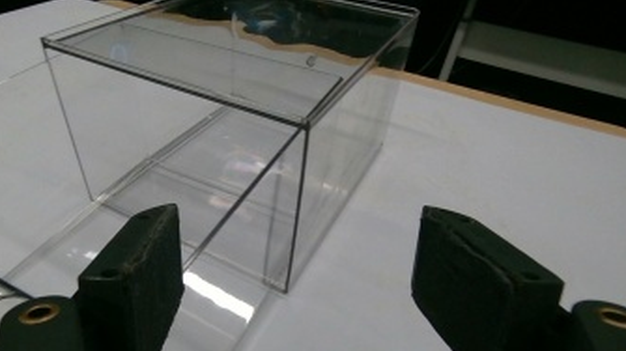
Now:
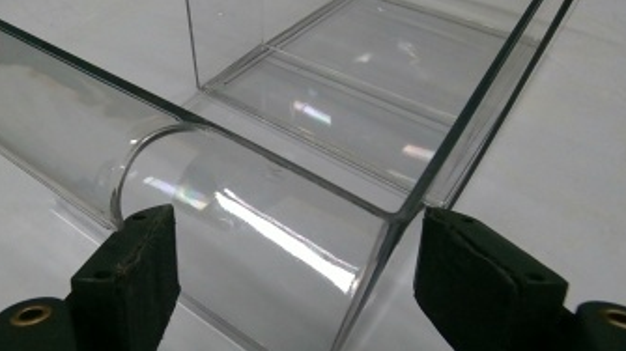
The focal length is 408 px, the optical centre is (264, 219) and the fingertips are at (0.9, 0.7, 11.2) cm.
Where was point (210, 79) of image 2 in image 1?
[102, 191]
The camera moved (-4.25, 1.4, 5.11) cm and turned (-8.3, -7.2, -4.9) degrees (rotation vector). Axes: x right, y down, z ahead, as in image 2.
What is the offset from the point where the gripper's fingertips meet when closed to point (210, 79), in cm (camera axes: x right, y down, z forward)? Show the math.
In image 1: (102, 191)
Lens distortion: small
Corrected for the turn = (102, 191) rotated by (8.3, 7.2, 4.9) degrees = (161, 121)
Parallax in x = 161 − 210 = -49 px
Pixels from centre = 161 − 264 = -103 px
Depth = (focal length × move right − pixels from centre × move ahead) ÷ parallax = (408 × (-4.25) − (-103) × 5.11) ÷ (-49) = (-1734 − (-526.33)) ÷ (-49) = -1207.67 ÷ (-49) = 24.6 cm
Right of the camera = (x − centre x) × depth ÷ focal length = (210 − 264) × 24.6 ÷ 408 = -3.3 cm
Down from the camera = (y − centre y) × depth ÷ focal length = (79 − 219) × 24.6 ÷ 408 = -8.4 cm
Offset = (right, down, depth) − fingertips = (-3.3, -8.4, 24.6) − (0.9, 0.7, 11.2) = (-4.2, -9.1, 13.4) cm
Would the fingertips close on that exact spot? no
